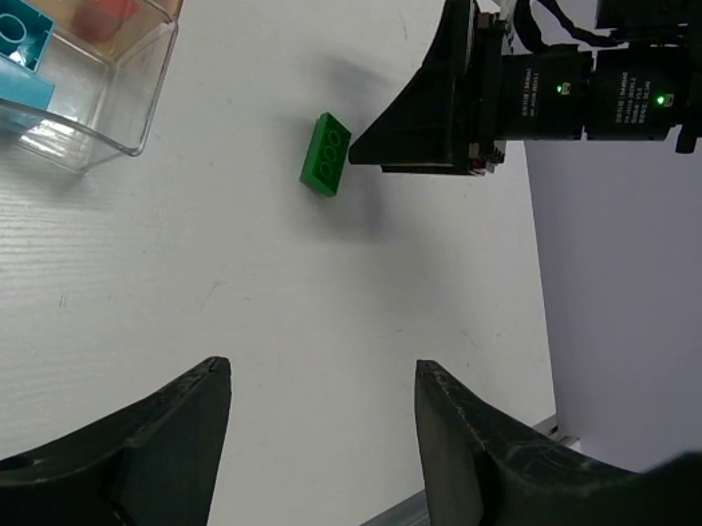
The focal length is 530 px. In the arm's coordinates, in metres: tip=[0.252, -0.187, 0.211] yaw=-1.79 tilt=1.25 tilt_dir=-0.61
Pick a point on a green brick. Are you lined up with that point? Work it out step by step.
Green brick: at (330, 142)
Where the gripper would land if it went straight down: (54, 389)
Gap right in the image ~ 0.187 m
Gap up in the image ~ 0.210 m
Image right, in the arm's axes = (cos(yaw), sin(yaw)) = (cos(-1.79), sin(-1.79)) = (-0.217, -0.976)
Image up, in the arm's axes = (-sin(yaw), cos(yaw)) = (0.976, -0.217)
Move = gap right * image right + gap up * image up = 0.187 * (-0.217, -0.976) + 0.210 * (0.976, -0.217) = (0.164, -0.228) m
New position = tip + move = (0.252, -0.187) + (0.164, -0.228) = (0.416, -0.415) m
Length of the move = sqrt(0.164**2 + (-0.228)**2) = 0.281 m
Lined up (within 0.02 m)? 0.281 >= 0.02, so no
